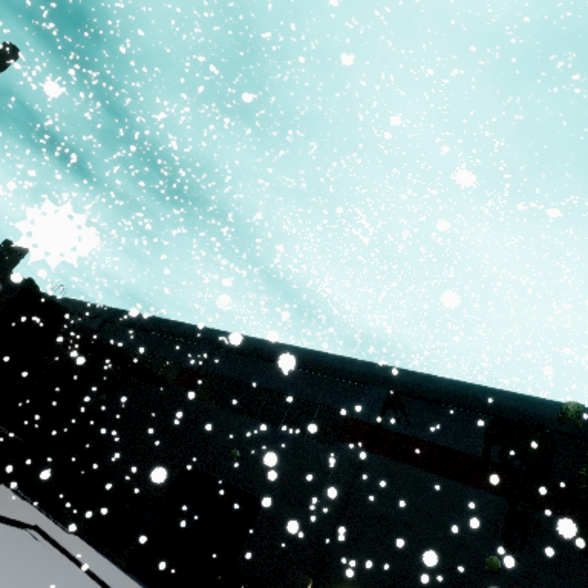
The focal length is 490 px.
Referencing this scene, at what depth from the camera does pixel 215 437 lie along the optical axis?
2349 cm

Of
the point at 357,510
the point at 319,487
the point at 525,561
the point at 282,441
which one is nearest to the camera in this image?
the point at 525,561

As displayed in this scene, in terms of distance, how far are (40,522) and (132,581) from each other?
536cm

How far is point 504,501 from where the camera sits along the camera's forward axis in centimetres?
1529

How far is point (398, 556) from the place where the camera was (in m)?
16.2

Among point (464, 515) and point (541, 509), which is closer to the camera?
point (541, 509)

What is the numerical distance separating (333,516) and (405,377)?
5.66 m

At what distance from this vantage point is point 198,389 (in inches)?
1028

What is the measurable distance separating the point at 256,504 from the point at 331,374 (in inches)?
231

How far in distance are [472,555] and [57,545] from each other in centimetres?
1591

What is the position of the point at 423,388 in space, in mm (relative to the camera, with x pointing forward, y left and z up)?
(18834, -5120, -3664)

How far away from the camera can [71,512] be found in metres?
25.7

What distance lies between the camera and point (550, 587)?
13490 mm

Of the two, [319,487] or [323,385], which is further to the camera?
[323,385]

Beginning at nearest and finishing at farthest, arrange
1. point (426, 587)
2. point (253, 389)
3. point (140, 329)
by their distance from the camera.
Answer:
point (426, 587)
point (253, 389)
point (140, 329)

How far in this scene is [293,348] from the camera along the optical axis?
23801 mm

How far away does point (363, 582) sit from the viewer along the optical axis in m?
16.4

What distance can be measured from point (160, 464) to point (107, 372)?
28.9 ft

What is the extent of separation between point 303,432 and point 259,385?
3733 mm

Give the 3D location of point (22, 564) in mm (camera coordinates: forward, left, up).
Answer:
(17782, 8538, -8640)

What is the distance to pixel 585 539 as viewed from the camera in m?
13.3

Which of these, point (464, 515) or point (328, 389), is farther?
point (328, 389)

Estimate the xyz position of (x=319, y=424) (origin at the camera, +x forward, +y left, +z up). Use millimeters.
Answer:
(20927, -1208, -5443)
